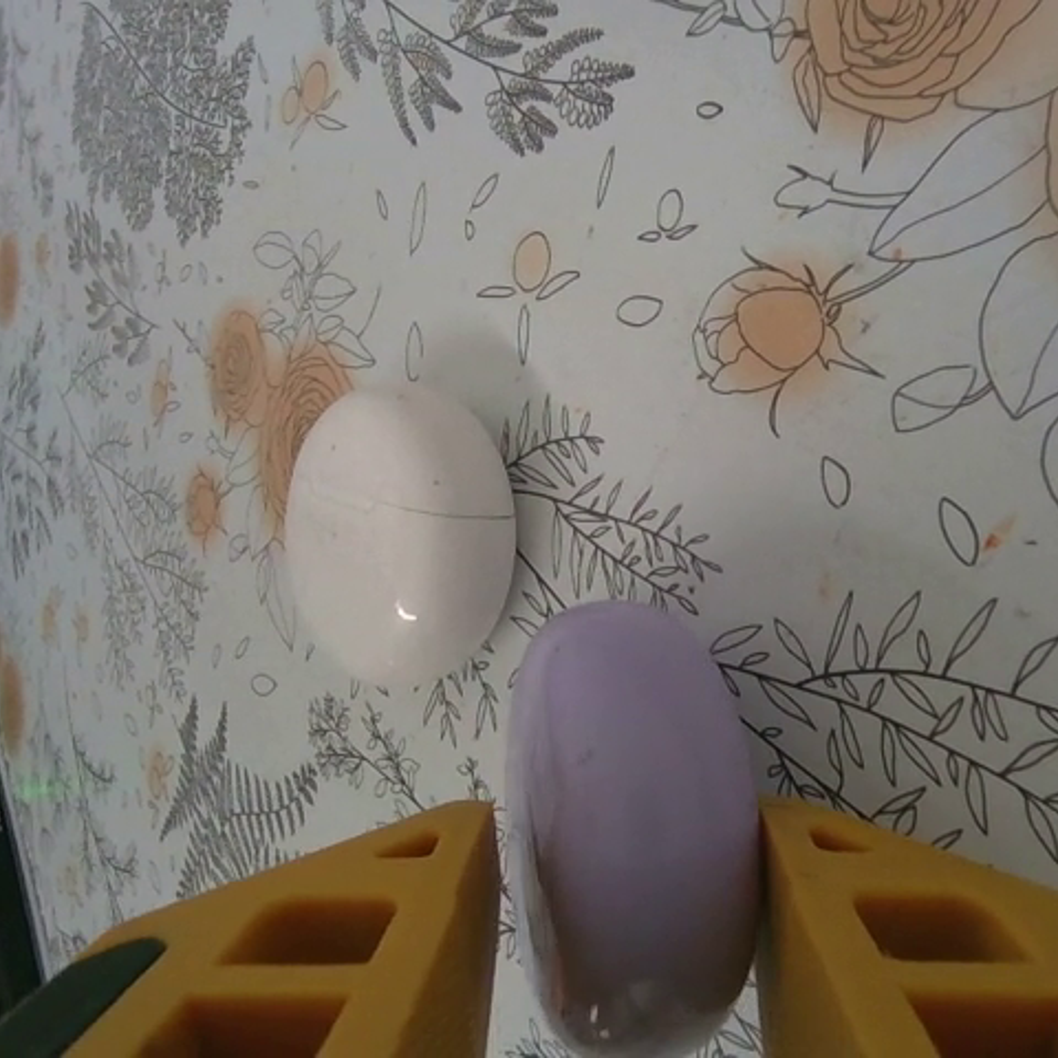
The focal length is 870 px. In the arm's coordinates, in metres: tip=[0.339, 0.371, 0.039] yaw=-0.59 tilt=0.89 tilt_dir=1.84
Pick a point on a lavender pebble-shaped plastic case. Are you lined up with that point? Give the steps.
Lavender pebble-shaped plastic case: pixel (635, 750)
Where the gripper would land if lowered straight down: (624, 843)
Offset right in the image ≈ 0.006 m
Offset up in the image ≈ 0.011 m
Image right, in the arm's axes = (cos(yaw), sin(yaw)) = (cos(-0.59), sin(-0.59)) = (0.831, -0.556)
Image up, in the arm's axes = (-sin(yaw), cos(yaw)) = (0.556, 0.831)
Move = offset right × image right + offset up × image up = 0.006 × (0.831, -0.556) + 0.011 × (0.556, 0.831) = (0.011, 0.006) m
Target = tip + move = (0.339, 0.371) + (0.011, 0.006) = (0.350, 0.377) m
Length of the move = √(0.011² + 0.006²) = 0.013 m
Lined up (within 0.02 m)? 0.013 < 0.02, so yes
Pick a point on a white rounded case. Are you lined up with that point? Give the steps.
White rounded case: pixel (400, 534)
Where the gripper would land if lowered straight down: (624, 843)
Offset right in the image ≈ -0.046 m
Offset up in the image ≈ 0.036 m
Image right, in the arm's axes = (cos(yaw), sin(yaw)) = (cos(-0.59), sin(-0.59)) = (0.831, -0.556)
Image up, in the arm's axes = (-sin(yaw), cos(yaw)) = (0.556, 0.831)
Move = offset right × image right + offset up × image up = -0.046 × (0.831, -0.556) + 0.036 × (0.556, 0.831) = (-0.018, 0.055) m
Target = tip + move = (0.339, 0.371) + (-0.018, 0.055) = (0.321, 0.426) m
Length of the move = √((-0.018)² + 0.055²) = 0.058 m
Lined up (within 0.02 m)? 0.058 ≥ 0.02, so no
